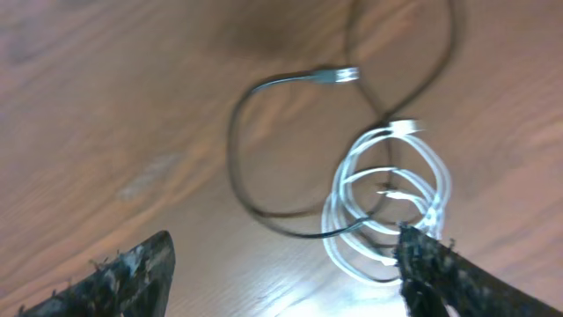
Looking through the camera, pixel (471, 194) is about 28.4 centimetres away.
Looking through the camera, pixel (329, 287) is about 29.8 centimetres away.
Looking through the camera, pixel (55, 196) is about 33.5 centimetres away.
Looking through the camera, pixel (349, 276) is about 29.5 centimetres away.
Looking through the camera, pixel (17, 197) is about 34.0 centimetres away.
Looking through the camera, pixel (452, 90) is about 28.9 centimetres away.
